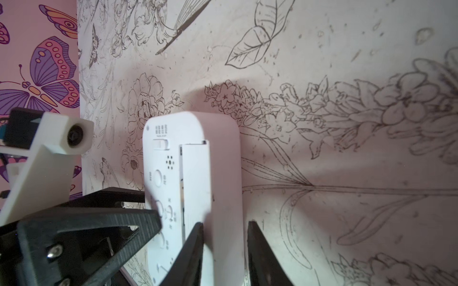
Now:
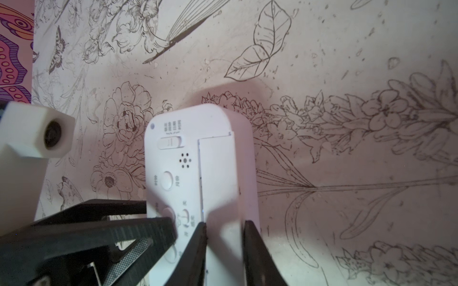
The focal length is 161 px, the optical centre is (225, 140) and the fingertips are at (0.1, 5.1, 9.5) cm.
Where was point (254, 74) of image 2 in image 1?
[254, 59]
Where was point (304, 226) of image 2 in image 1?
[298, 225]
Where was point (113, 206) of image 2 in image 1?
[123, 194]
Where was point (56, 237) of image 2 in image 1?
[67, 217]
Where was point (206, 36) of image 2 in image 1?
[209, 21]
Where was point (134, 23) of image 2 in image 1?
[148, 14]
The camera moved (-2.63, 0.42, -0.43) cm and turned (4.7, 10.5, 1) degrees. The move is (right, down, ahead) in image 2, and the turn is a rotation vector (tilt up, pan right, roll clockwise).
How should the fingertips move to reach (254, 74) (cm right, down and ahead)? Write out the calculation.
Same point in image 1: (254, 59)
Lens distortion: small
Without the rotation = (254, 59) rotated by (-4.7, -10.5, -1) degrees = (222, 76)
Shift in x = 222 - 254 = -32 px
Pixels from centre = 222 - 225 = -3 px
Depth = (focal length * move right - pixels from centre * move ahead) / shift = (161 * (-2.63) - (-3) * (-0.43)) / (-32) = (-423.43 - 1.29) / (-32) = -424.72 / (-32) = 13.3 cm
Right of the camera ~ 2.4 cm
Down from the camera ~ -5.1 cm
From the fingertips = (right, down, depth) - fingertips = (2.4, -5.1, 13.3) - (0.1, 5.1, 9.5) = (2.3, -10.2, 3.8) cm
Is that point where the fingertips would close? no
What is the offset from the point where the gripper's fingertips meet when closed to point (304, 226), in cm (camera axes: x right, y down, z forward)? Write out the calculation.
Same point in image 1: (298, 225)
Lens distortion: small
Without the rotation = (298, 225) rotated by (-4.7, -10.5, -1) degrees = (269, 235)
Shift in x = 269 - 304 = -35 px
Pixels from centre = 269 - 225 = 44 px
Depth = (focal length * move right - pixels from centre * move ahead) / shift = (161 * (-2.63) - 44 * (-0.43)) / (-35) = (-423.43 - (-18.92)) / (-35) = -404.51 / (-35) = 11.6 cm
Right of the camera ~ 5.6 cm
Down from the camera ~ 5.9 cm
From the fingertips = (right, down, depth) - fingertips = (5.6, 5.9, 11.6) - (0.1, 5.1, 9.5) = (5.5, 0.8, 2.1) cm
Is that point where the fingertips would close? no
